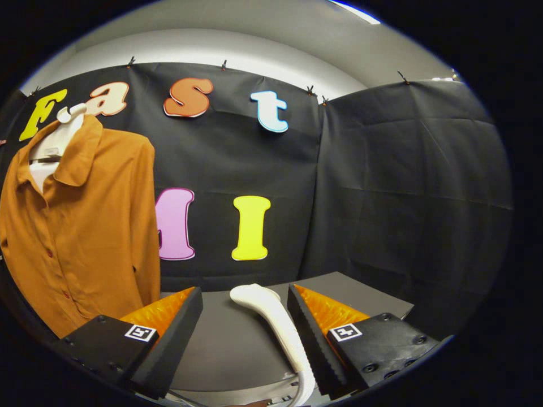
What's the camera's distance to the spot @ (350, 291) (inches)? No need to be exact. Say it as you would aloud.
Fifteen inches.
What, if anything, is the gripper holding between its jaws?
Nothing appears to be held.
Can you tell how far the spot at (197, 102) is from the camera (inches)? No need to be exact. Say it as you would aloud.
Twenty-five inches.
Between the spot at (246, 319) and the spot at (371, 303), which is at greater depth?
The spot at (371, 303).
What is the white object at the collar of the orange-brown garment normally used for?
It appears to be a hanger, which is normally used for hanging up clothes.
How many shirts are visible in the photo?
There is one shirt visible.
